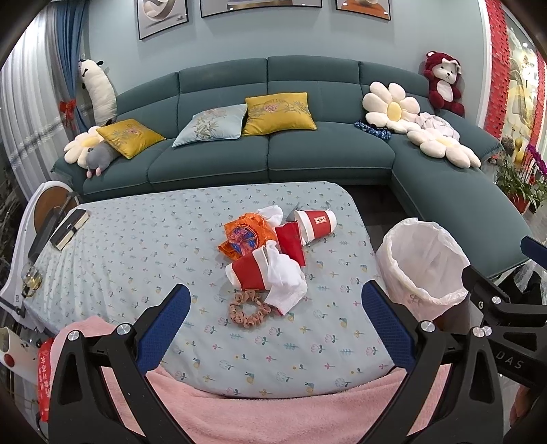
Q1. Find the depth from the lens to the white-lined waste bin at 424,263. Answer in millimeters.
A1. About 502 mm.

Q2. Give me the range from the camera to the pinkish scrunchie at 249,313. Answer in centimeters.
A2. About 36.7 cm.

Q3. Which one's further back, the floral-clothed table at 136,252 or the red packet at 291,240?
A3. The floral-clothed table.

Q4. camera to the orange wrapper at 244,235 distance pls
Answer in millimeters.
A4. About 448 mm.

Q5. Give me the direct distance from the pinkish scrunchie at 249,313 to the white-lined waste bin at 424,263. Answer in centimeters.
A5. About 51.3 cm.

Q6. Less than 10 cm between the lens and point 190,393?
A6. No.

